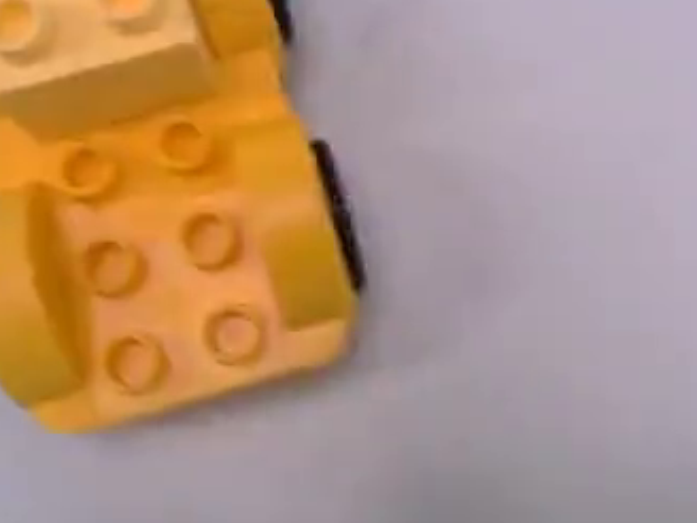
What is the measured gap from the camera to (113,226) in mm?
135

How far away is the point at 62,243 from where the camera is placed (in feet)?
0.437

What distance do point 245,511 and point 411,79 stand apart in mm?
86

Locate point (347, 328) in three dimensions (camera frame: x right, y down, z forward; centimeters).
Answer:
(0.0, 1.1, 13.3)

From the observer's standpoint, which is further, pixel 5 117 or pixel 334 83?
pixel 334 83

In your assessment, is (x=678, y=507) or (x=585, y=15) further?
(x=585, y=15)

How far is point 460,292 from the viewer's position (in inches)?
5.99

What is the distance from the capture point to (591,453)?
0.474ft

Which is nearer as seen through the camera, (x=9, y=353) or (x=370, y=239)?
(x=9, y=353)

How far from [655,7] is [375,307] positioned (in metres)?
0.082

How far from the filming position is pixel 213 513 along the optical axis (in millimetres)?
147

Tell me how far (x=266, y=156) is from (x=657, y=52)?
83mm

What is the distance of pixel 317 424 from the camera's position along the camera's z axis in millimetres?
149

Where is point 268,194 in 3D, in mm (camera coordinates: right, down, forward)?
(-12, -10, 126)

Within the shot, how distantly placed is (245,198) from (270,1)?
0.038 metres

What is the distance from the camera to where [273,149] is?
12.9 cm

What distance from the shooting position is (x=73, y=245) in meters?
0.134

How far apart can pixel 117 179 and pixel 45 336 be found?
28 mm

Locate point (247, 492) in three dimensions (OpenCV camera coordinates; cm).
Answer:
(-1.8, 4.0, 14.7)

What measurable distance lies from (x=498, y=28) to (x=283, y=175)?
6.2cm

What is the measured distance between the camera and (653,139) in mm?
156
